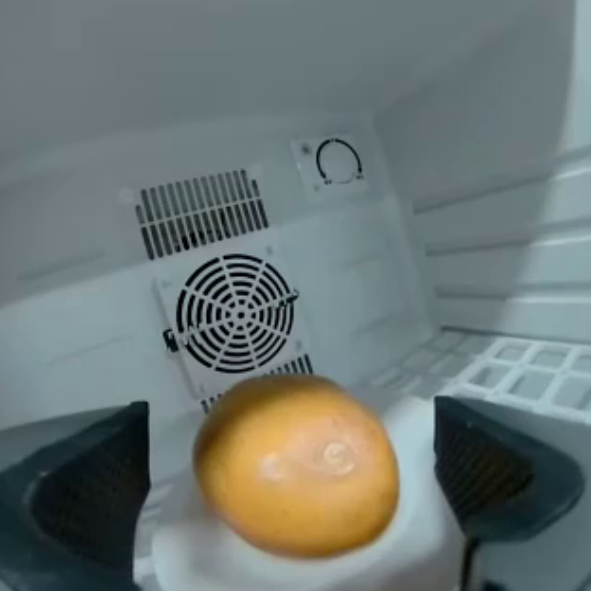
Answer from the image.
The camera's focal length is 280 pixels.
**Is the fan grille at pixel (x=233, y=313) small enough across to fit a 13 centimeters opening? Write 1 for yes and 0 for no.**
1

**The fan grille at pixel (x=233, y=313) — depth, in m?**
0.187 meters

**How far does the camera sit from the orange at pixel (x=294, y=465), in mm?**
76 millimeters

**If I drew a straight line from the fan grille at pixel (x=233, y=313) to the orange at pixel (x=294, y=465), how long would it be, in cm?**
12.2 centimeters

